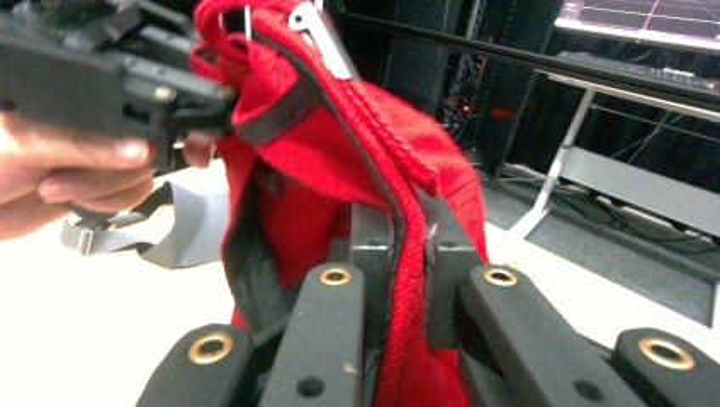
**Question:** Order the surface at [325, 151] and the surface at [374, 224] by distance to the camera: which is closest?
A. the surface at [374, 224] B. the surface at [325, 151]
**Answer:** A

**Question:** Estimate the camera's range to the surface at [532, 36].
A. 1584 mm B. 3241 mm
**Answer:** A

**Question:** Check whether the distance from the camera to the surface at [97, 250] is below 300 mm.
A. No B. Yes
**Answer:** A

**Question:** What's the camera depth reading for the surface at [350, 90]?
A. 58 mm B. 92 mm
**Answer:** B

**Question:** Pick the farther one: the surface at [206, 380] or the surface at [505, 207].
A. the surface at [505, 207] B. the surface at [206, 380]
**Answer:** A

